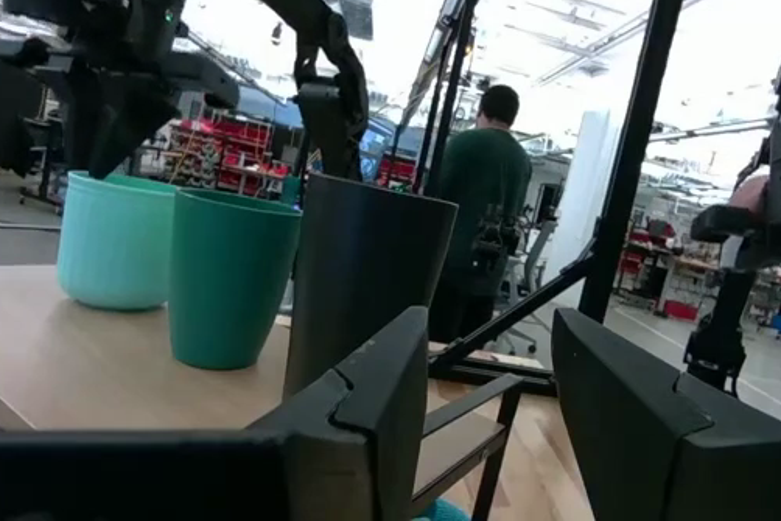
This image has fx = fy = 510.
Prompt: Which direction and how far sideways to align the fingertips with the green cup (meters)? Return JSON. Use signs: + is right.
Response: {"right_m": -0.135}

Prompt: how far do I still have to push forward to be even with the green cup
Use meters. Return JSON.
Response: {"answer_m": 0.179}

